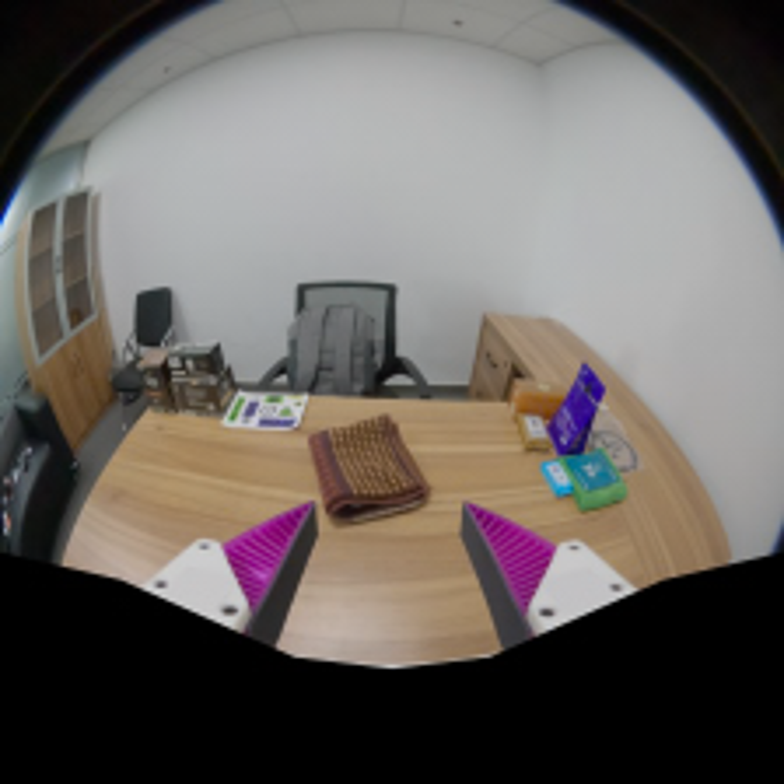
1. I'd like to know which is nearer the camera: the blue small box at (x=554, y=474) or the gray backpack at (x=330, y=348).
Of the blue small box at (x=554, y=474) and the gray backpack at (x=330, y=348), the shallower in depth is the blue small box.
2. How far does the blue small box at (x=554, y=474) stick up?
The blue small box at (x=554, y=474) stands 0.9 inches high.
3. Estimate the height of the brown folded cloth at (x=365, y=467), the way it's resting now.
The brown folded cloth at (x=365, y=467) stands 2.3 inches high.
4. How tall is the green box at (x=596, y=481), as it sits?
The green box at (x=596, y=481) rises 1.3 inches from the work surface.
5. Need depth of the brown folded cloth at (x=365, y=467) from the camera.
The camera is separated from the brown folded cloth at (x=365, y=467) by 20.3 inches.
